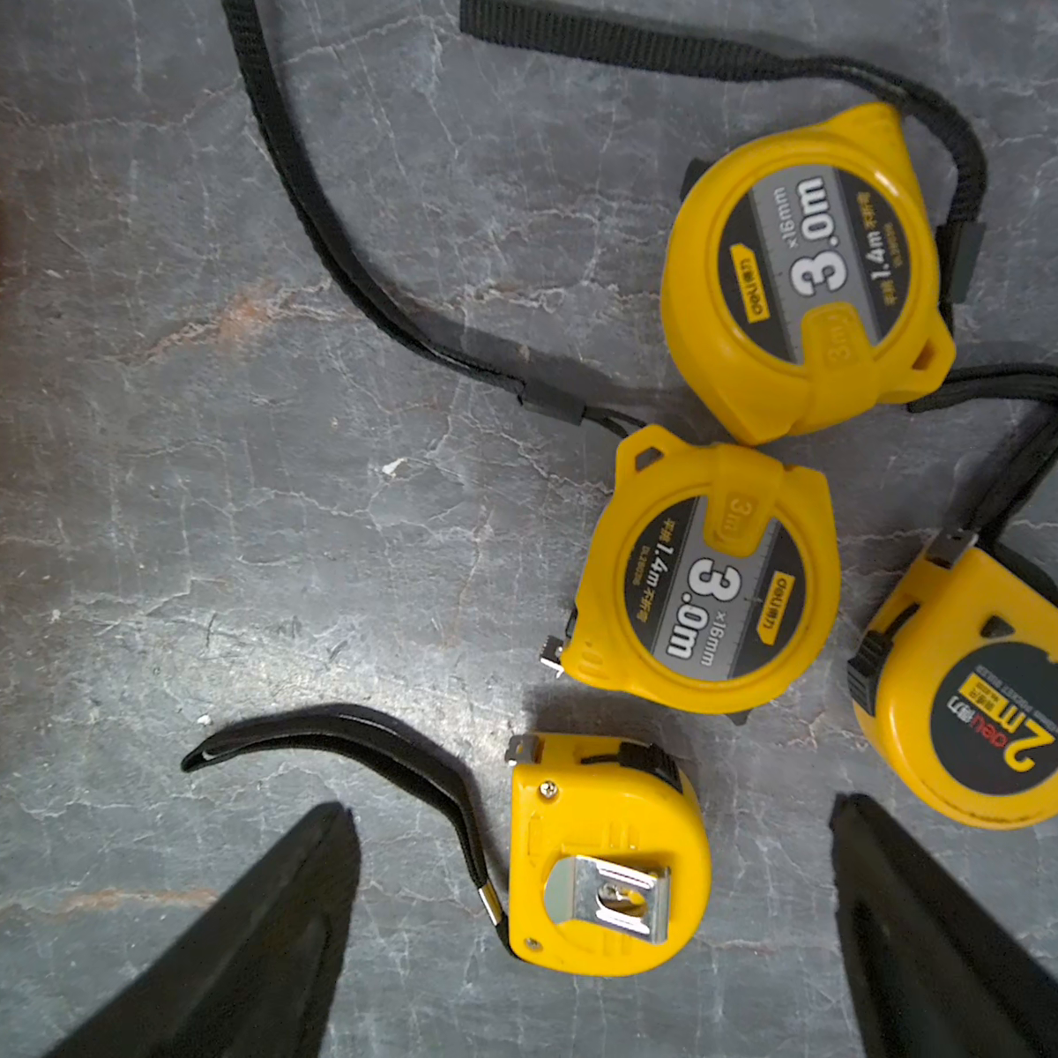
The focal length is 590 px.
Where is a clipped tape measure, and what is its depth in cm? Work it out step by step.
Position in the image: (709, 589)
Edge pixels: (665, 705), (752, 449)
Apparent size = √((752 − 665)² + (705 − 449)²) = 270 px
Actual size ≈ 5.9 cm
Distance from the camera = focal length × actual size / apparent size = 590 × 5.9 / 270 = 12.9 cm
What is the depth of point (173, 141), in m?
0.158
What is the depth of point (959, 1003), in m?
0.064
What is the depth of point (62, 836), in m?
0.187
